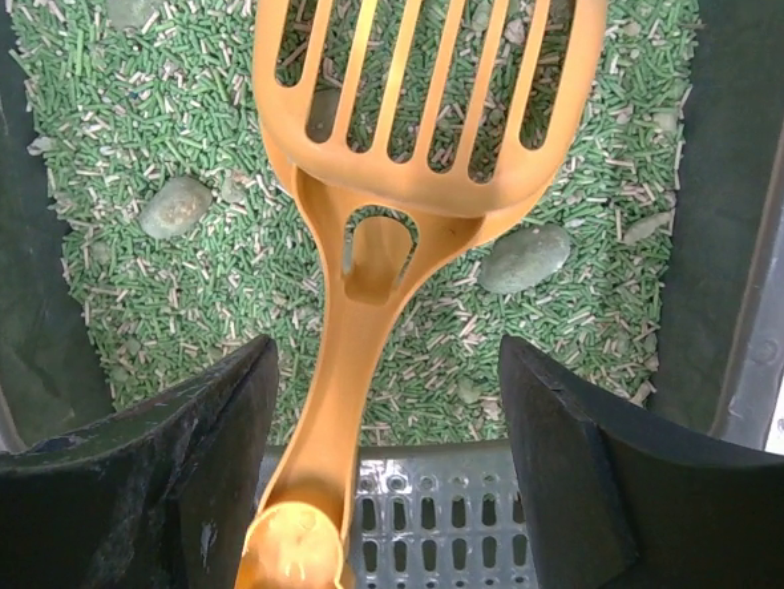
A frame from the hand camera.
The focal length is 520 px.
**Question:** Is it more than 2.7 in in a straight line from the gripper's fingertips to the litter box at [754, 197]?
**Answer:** yes

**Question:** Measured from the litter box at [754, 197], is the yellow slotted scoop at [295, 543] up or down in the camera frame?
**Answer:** down

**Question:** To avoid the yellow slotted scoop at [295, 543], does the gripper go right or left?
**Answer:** right

